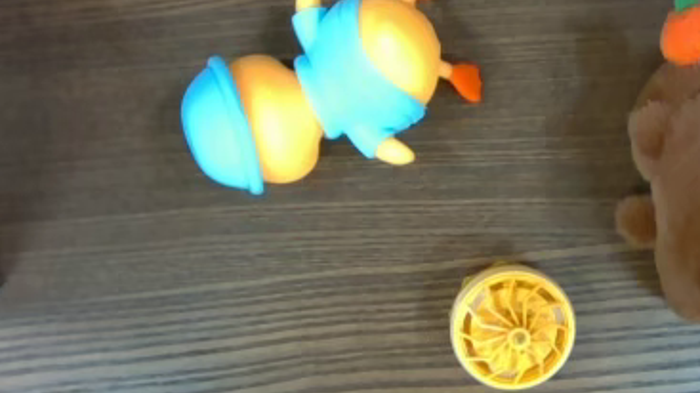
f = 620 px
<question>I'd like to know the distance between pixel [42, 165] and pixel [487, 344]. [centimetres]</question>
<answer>20.7 centimetres.</answer>
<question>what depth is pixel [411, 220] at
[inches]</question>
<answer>10.7 inches.</answer>
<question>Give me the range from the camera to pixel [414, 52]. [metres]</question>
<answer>0.227 metres.</answer>
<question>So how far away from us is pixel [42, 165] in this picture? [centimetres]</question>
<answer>28.7 centimetres.</answer>
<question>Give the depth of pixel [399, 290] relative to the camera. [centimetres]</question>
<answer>27.2 centimetres.</answer>
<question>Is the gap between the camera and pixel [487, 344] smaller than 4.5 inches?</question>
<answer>No.</answer>
